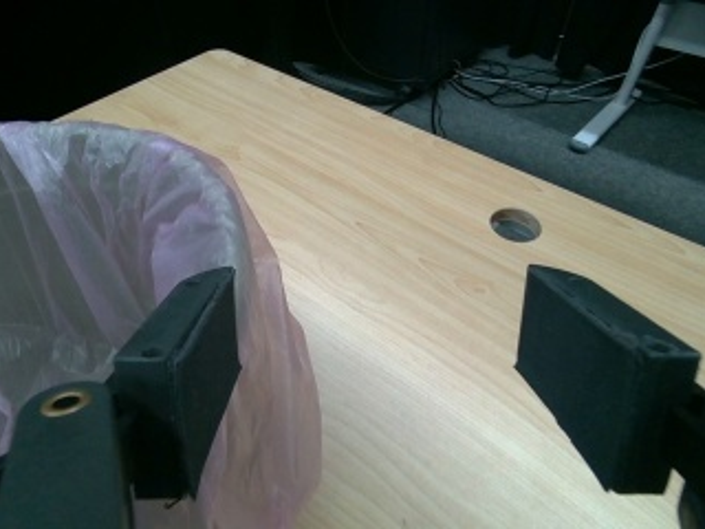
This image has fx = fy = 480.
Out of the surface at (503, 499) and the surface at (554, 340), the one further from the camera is the surface at (503, 499).
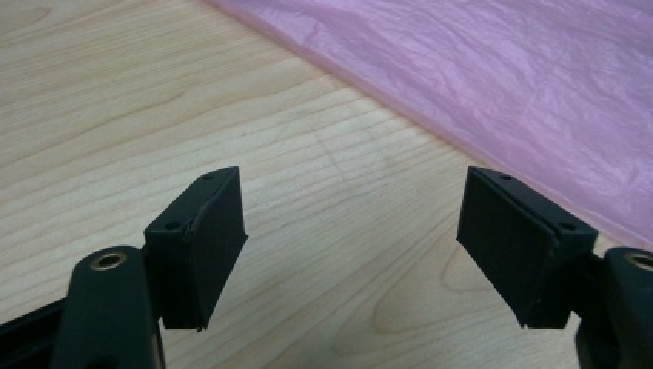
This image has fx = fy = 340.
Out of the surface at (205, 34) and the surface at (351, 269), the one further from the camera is the surface at (205, 34).
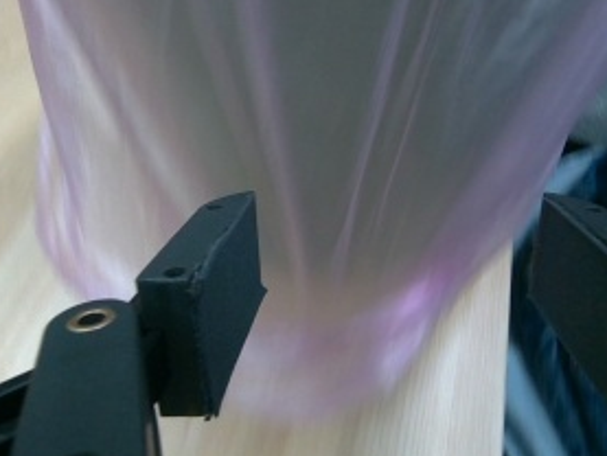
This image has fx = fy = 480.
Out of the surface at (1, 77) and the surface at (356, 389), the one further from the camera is the surface at (1, 77).
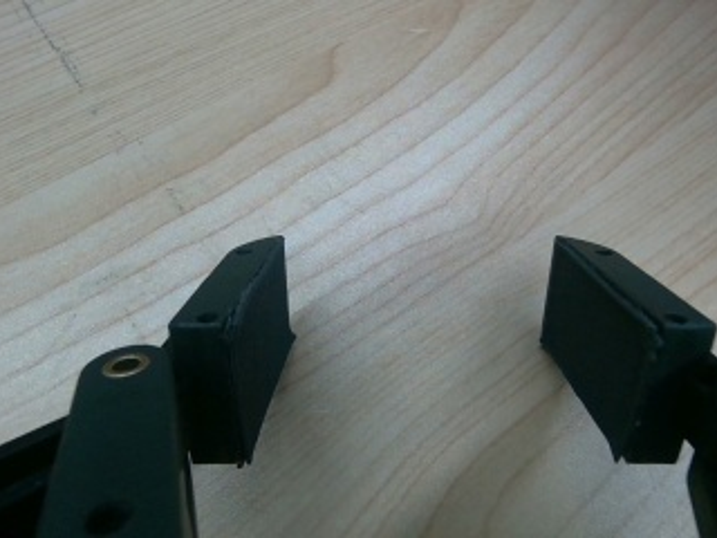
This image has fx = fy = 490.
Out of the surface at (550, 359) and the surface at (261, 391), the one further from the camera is the surface at (550, 359).
